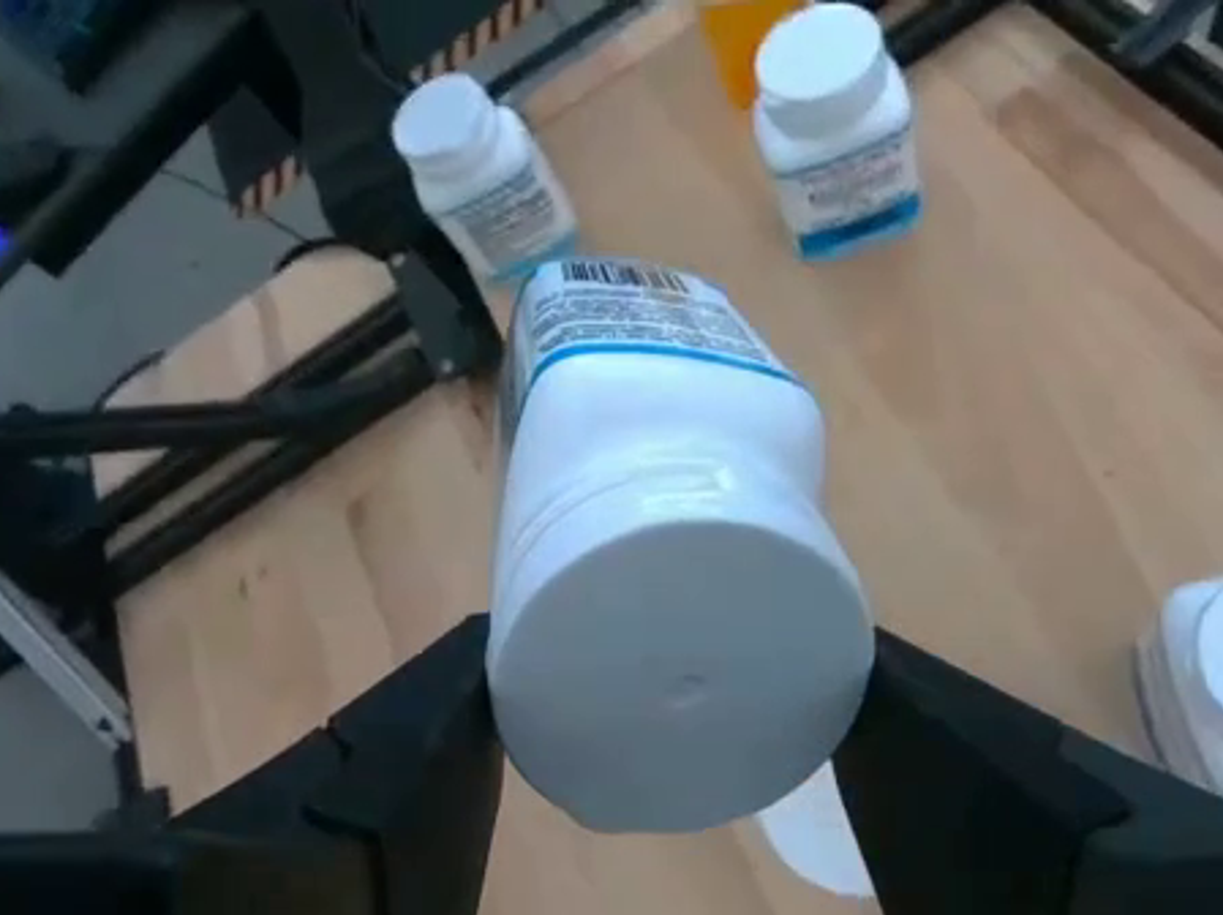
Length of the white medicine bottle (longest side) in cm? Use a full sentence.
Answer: Along its longest axis, the white medicine bottle measures 7.1 centimetres.
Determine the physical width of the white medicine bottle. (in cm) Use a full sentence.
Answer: For the white medicine bottle, the width is 3.6 centimetres.
